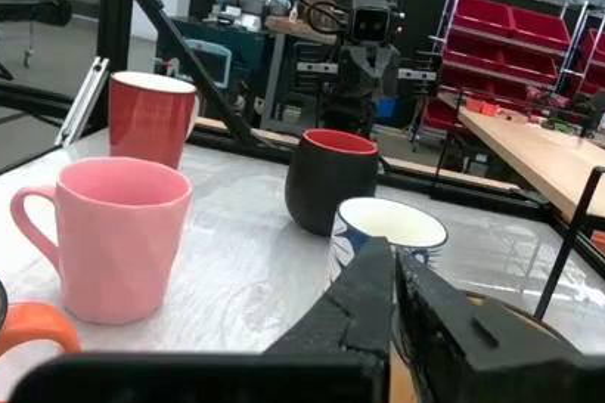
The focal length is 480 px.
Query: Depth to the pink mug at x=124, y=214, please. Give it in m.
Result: 0.30
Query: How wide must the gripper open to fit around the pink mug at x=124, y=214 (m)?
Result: 0.12
